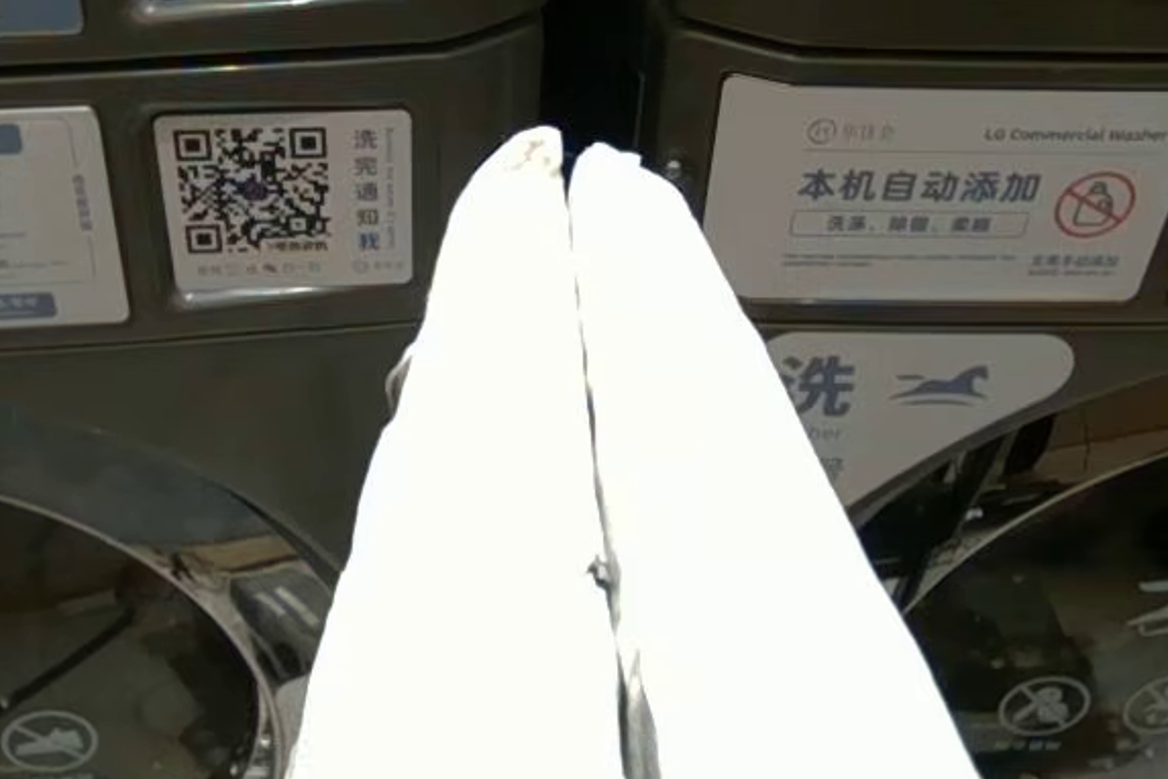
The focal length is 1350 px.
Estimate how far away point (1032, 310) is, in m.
0.599
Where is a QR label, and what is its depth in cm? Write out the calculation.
Location: (284, 182)
Opposite edges: (165, 206), (410, 200)
Size in pixels = sqrt((410 - 165)^2 + (206 - 200)^2) = 245 px
Physical size: about 10.0 cm
Depth = focal length * physical size / size in pixels = 1350 * 10.0 / 245 = 55.1 cm
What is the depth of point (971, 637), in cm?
76.0
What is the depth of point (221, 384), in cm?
60.8
